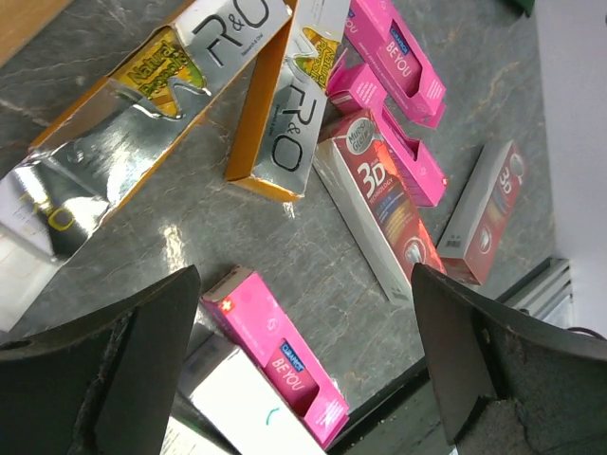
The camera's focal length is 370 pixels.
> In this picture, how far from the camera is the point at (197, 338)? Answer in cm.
around 27.2cm
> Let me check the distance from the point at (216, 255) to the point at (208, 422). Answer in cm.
around 11.8cm
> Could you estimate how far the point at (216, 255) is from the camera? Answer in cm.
around 28.0cm
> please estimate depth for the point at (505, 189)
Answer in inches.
around 18.8in
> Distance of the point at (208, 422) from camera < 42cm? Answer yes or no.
yes
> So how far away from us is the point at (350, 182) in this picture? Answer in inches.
around 12.4in
